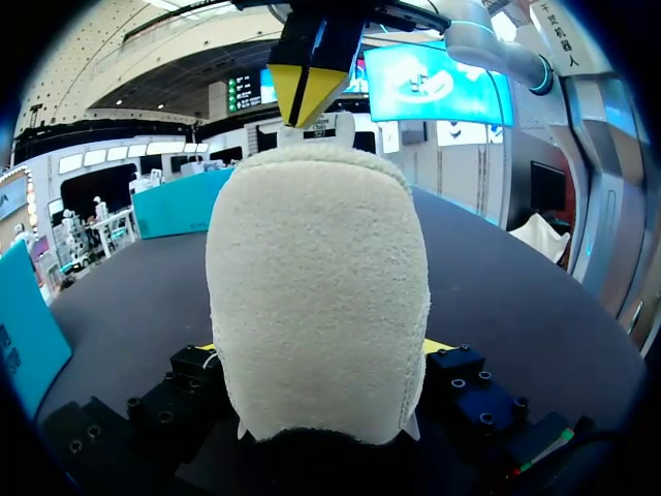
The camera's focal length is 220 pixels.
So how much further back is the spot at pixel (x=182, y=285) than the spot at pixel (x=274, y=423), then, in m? 0.191 meters
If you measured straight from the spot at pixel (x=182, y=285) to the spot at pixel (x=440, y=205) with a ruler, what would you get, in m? 0.632 meters
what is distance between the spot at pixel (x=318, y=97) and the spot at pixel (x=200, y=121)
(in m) 7.495 meters
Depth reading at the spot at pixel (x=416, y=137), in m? 4.369 meters
